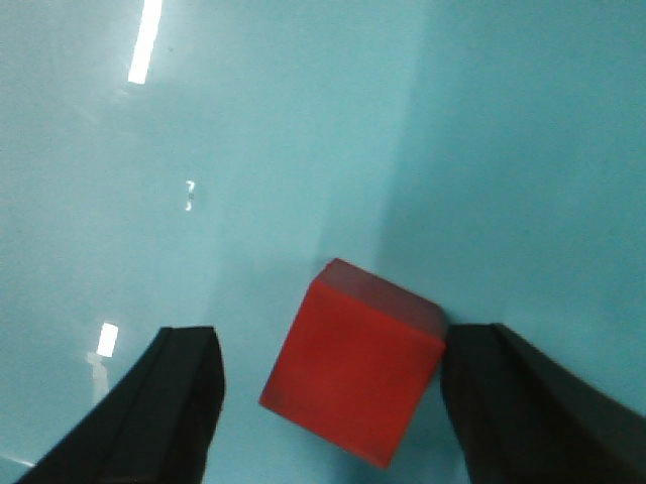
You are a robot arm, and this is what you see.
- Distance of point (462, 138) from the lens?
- Around 15.0 centimeters.
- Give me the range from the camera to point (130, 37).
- Around 16.7 centimeters.
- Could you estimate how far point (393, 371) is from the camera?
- Around 12.0 centimeters.
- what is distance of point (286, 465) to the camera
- Around 16.8 centimeters.
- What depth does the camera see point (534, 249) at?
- Around 14.9 centimeters.
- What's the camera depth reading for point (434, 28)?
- Around 15.0 centimeters.
